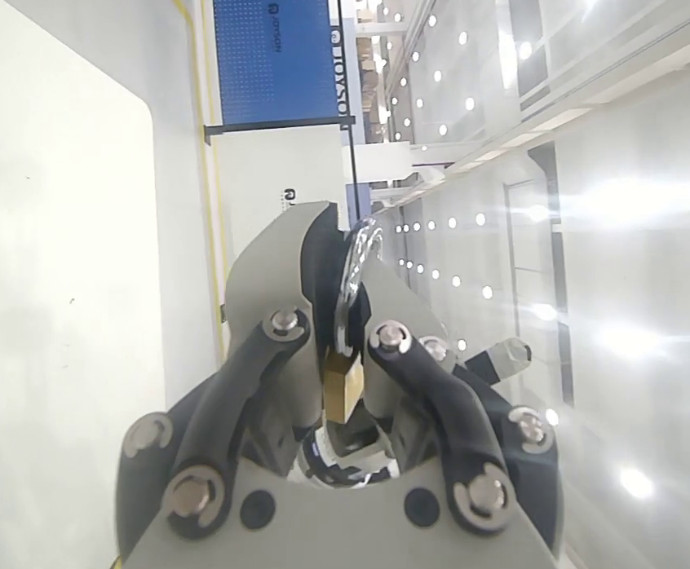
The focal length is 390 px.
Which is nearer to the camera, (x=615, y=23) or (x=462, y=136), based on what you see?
(x=615, y=23)

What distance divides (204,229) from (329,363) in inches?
113.46

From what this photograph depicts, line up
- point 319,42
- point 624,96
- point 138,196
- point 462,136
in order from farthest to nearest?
1. point 462,136
2. point 624,96
3. point 319,42
4. point 138,196

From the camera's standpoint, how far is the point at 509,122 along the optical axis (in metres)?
4.656

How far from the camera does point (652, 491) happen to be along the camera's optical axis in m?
4.334

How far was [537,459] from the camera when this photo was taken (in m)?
0.071

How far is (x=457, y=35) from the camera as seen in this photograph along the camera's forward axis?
4.951 meters

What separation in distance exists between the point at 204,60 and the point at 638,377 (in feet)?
17.382

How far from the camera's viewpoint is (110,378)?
1.565ft

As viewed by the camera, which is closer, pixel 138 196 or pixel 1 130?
pixel 1 130

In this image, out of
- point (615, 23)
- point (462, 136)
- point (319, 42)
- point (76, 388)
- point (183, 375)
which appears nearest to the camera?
point (76, 388)

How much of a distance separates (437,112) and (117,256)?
6028 mm

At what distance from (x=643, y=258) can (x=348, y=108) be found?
3491 mm

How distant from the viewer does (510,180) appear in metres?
5.221

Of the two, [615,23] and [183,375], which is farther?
[615,23]

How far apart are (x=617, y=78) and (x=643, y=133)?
2.098ft

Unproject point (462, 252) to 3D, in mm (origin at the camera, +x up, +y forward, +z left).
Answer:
(527, 6352, -1937)

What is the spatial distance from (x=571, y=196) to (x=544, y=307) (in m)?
1.493

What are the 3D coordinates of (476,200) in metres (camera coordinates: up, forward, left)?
(1.298, 5.880, -2.037)

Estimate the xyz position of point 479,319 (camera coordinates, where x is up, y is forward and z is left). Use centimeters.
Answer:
(-56.5, 627.1, -215.9)

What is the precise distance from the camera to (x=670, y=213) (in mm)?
3635

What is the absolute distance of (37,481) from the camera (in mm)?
354

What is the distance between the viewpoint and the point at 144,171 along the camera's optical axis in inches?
22.43
